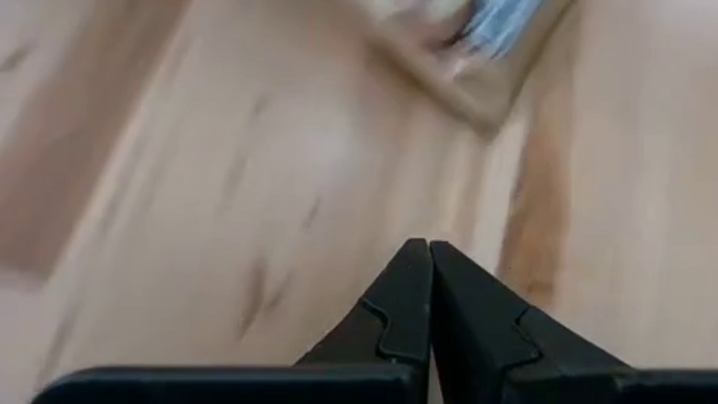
**Estimate the camera's range to the point at (112, 291).
Options: 0.187m | 0.098m**
0.098m

**Distance of the point at (444, 217) from the lens?
Options: 0.162m | 0.115m**
0.115m

**What's the depth to the point at (11, 160)?
Options: 0.162m | 0.037m | 0.099m | 0.061m**
0.099m

**Estimate how far from the lens the point at (569, 36) is.
Options: 0.135m | 0.276m | 0.066m**
0.135m

**Estimate how far from the lens the point at (329, 11) is.
Options: 0.120m | 0.192m**
0.120m

